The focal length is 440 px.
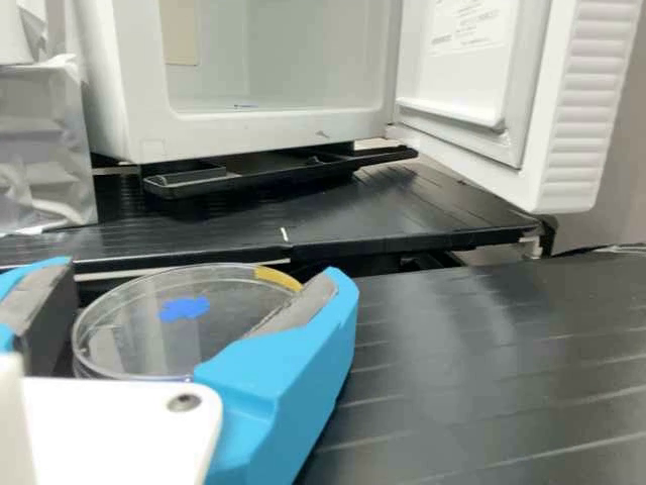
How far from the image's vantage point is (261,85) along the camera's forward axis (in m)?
0.66

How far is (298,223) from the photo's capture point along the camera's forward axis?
33.5 centimetres

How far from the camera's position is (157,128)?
1.129 ft

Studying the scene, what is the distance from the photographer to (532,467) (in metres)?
0.13

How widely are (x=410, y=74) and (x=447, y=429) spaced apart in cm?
40.1

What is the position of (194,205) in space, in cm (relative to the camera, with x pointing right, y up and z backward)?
(-11.4, 3.2, -37.9)

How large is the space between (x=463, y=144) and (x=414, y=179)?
14.3 centimetres

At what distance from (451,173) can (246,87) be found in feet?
1.19

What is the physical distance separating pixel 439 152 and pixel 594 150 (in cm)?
15.9

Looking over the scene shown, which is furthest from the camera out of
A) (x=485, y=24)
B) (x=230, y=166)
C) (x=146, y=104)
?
(x=230, y=166)

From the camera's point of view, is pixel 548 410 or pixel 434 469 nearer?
pixel 434 469

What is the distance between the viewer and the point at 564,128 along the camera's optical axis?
0.738ft

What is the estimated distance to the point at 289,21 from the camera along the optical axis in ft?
1.96

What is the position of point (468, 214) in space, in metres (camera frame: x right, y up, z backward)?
(0.114, 0.022, -0.354)

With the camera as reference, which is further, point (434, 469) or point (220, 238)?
point (220, 238)

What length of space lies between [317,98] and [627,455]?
52.8cm

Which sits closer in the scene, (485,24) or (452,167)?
(485,24)

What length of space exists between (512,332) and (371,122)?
0.38m

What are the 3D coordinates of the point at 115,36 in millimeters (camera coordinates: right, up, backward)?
(-147, 142, -308)

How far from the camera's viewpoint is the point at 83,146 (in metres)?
0.32

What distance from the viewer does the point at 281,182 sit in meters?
0.40

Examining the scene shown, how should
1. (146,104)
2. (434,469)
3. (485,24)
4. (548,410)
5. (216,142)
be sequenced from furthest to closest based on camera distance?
(216,142) → (146,104) → (485,24) → (548,410) → (434,469)

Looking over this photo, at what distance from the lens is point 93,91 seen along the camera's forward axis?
355 mm
